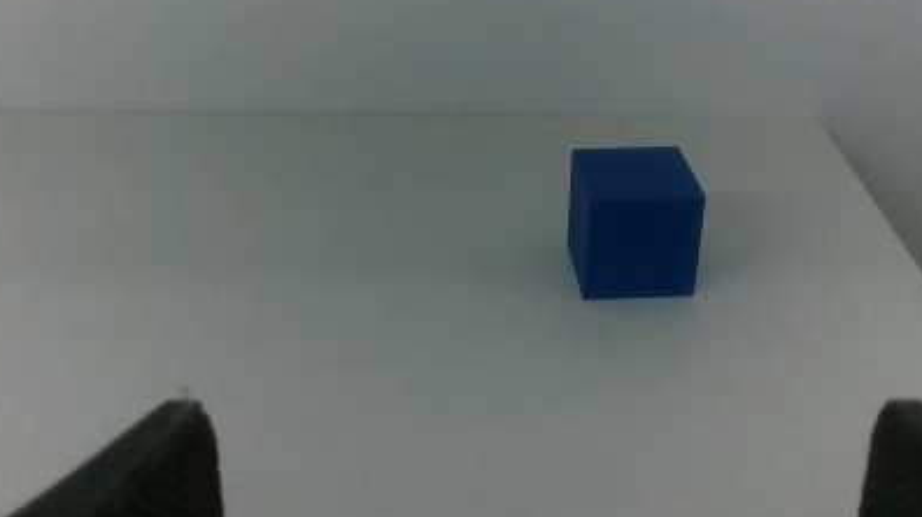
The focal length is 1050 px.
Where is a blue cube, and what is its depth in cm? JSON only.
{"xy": [632, 220], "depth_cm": 45.1}
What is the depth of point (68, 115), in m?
0.635
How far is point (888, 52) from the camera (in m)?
0.642
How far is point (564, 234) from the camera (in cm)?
52.5
